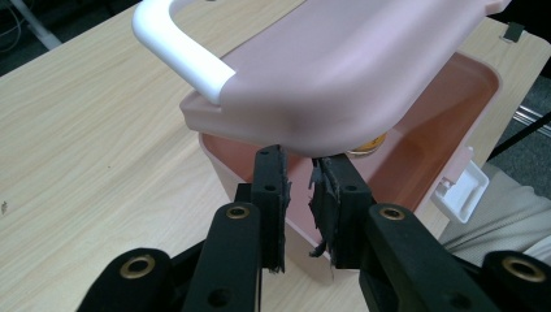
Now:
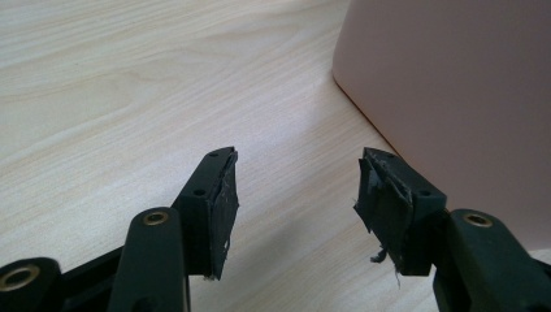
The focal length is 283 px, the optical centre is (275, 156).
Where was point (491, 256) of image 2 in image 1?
on the gripper
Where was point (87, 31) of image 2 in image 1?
[86, 217]
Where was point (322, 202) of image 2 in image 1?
hidden
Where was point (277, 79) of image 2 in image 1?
[202, 215]
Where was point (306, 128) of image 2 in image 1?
hidden
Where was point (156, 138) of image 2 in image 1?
hidden
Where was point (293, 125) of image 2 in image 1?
hidden
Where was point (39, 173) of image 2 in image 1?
out of view
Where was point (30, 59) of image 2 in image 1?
[58, 247]
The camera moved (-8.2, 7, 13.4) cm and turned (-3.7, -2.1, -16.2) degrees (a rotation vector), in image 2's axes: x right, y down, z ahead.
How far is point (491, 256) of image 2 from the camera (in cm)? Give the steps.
Match in image 1: it moves with the camera, so can't triangulate
Depth ≈ 5.6 cm
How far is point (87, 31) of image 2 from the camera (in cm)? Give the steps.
Match in image 1: (86, 217)
Lens distortion: small
With the camera's turn undone = (86, 217) rotated by (3.7, 2.1, 16.2) degrees = (95, 145)
Shift in y = 145 − 31 = 114 px
Pixels from centre = 145 − 156 = -11 px
Depth = (focal length × move down − pixels from centre × move ahead) ÷ shift = (283 × 7 − (-11) × 13.4) ÷ 114 = (1981 − (-147.4)) ÷ 114 = 2128.4 ÷ 114 = 18.7 cm
